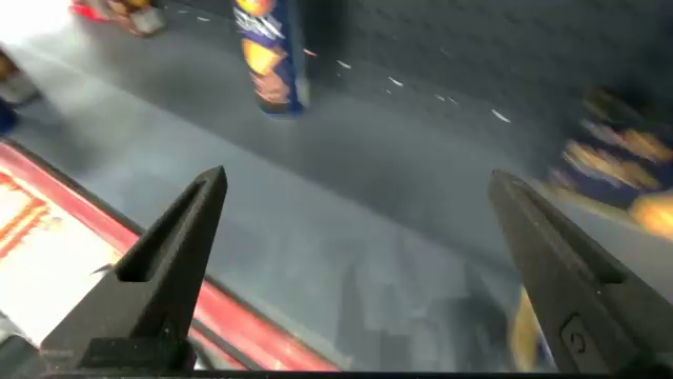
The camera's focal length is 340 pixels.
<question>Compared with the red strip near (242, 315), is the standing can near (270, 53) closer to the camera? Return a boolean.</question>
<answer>false</answer>
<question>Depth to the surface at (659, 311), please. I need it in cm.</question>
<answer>I'd estimate 6.9 centimeters.</answer>
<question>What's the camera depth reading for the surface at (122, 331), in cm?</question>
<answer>The depth is 6.5 centimeters.</answer>
